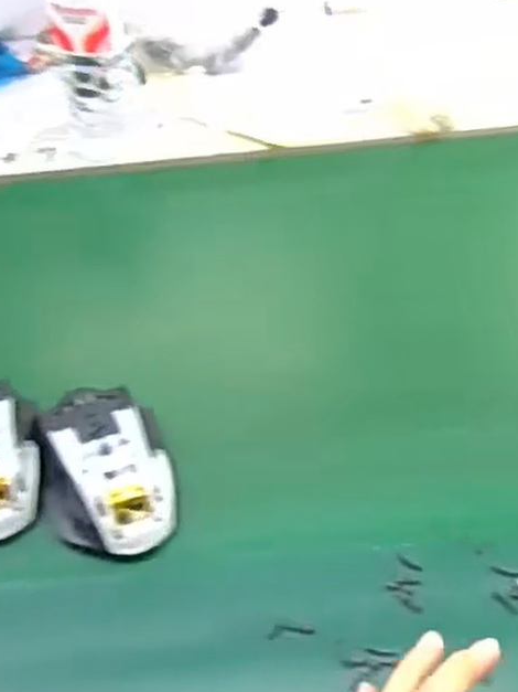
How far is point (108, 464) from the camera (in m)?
0.498
